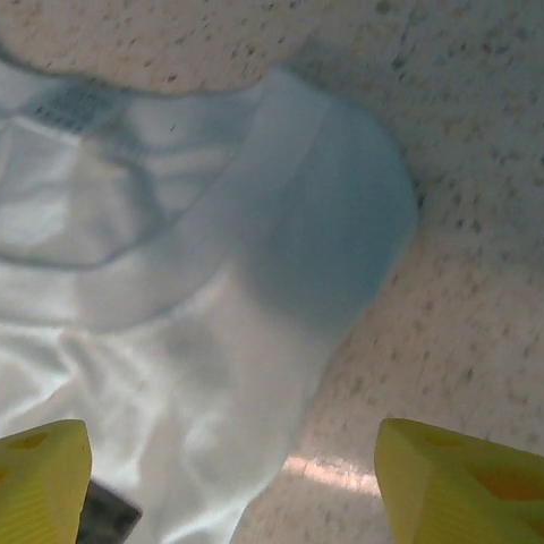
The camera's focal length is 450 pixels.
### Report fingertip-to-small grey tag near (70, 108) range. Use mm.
Distance is 144 mm.

